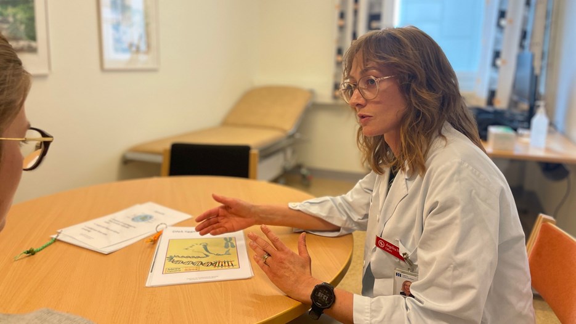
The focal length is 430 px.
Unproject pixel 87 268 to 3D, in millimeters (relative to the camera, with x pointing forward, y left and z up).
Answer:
(1093, 512, -271)

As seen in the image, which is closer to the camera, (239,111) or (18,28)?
(18,28)

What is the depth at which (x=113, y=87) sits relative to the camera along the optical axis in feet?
9.03

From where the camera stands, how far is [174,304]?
3.07ft

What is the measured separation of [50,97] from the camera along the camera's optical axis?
2.32m

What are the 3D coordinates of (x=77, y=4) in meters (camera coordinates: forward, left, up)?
(2.42, 1.19, 0.89)

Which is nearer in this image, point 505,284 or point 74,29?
point 505,284

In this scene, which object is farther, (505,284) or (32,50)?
(32,50)

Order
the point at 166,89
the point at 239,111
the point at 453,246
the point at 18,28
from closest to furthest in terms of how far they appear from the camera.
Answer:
the point at 453,246 < the point at 18,28 < the point at 166,89 < the point at 239,111

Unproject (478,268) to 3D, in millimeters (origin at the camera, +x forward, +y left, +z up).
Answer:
(851, -379, -211)

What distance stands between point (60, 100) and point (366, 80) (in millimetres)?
1940

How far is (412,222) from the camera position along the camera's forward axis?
41.6 inches

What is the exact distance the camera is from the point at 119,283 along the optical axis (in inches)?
40.1

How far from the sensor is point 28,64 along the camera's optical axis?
217 cm

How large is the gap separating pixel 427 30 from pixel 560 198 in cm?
196

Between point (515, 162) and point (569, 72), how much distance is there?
1.17 metres

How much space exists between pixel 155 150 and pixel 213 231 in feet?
5.44

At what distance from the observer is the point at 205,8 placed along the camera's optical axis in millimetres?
3629

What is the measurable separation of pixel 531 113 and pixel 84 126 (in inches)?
120

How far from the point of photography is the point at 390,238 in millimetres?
1090

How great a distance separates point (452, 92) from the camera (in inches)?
42.2

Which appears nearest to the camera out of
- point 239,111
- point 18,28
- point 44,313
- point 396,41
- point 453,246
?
point 44,313

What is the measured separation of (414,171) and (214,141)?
89.5 inches
